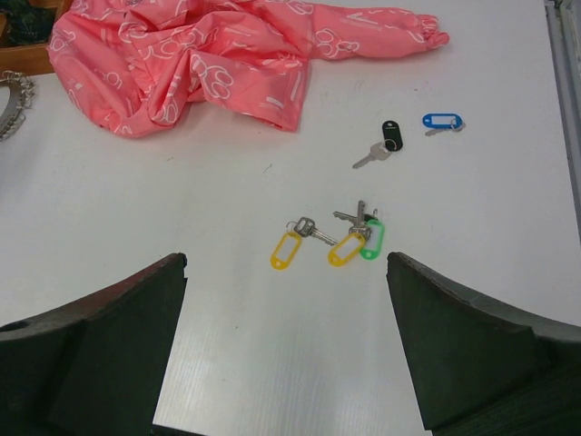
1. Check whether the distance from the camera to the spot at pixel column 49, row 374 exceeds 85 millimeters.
Nope.
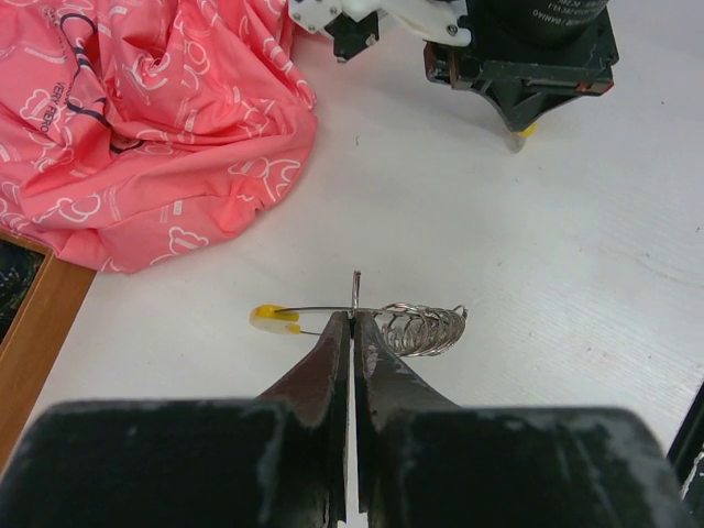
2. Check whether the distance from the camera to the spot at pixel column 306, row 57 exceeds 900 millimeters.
Nope.
